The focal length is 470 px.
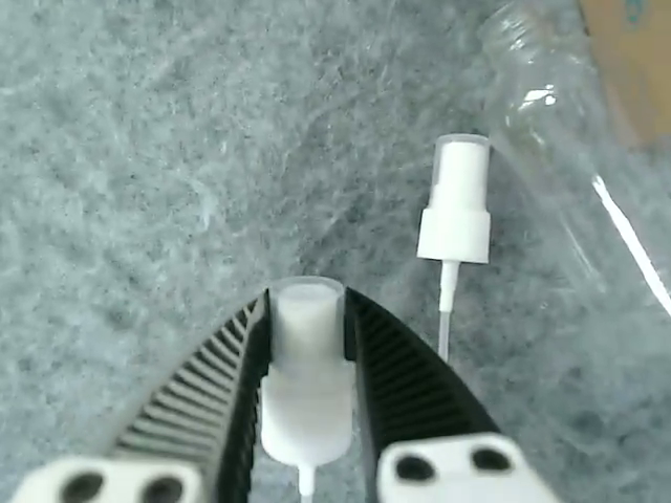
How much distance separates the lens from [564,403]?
166 millimetres

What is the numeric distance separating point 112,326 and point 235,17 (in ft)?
0.408

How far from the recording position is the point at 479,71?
0.171m

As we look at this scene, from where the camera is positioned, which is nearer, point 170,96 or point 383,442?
point 383,442

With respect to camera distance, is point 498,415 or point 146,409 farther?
point 498,415

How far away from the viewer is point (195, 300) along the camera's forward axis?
6.89 inches

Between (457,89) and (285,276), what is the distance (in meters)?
0.092

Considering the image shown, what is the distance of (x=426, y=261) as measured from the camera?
170 millimetres

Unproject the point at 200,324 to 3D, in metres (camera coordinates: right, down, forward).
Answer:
(-0.049, 0.026, 0.175)

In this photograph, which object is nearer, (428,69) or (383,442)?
(383,442)

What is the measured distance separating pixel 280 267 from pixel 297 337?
5.2 cm

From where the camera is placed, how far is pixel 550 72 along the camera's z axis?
0.169 meters

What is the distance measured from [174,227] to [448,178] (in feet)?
0.329

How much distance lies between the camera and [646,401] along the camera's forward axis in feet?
0.540

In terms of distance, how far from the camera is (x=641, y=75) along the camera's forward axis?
14.0 centimetres

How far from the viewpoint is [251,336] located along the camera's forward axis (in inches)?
4.42

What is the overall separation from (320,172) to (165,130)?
6.1cm

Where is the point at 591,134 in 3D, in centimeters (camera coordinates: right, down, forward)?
(9.1, -4.2, 16.7)

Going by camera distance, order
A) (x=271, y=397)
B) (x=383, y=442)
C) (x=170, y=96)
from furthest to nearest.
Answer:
(x=170, y=96) → (x=271, y=397) → (x=383, y=442)

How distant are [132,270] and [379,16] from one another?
5.16 inches

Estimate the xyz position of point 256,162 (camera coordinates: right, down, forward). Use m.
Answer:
(-0.029, -0.034, 0.175)

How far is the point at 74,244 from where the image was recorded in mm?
179

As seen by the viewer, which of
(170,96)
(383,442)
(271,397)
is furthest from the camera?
(170,96)
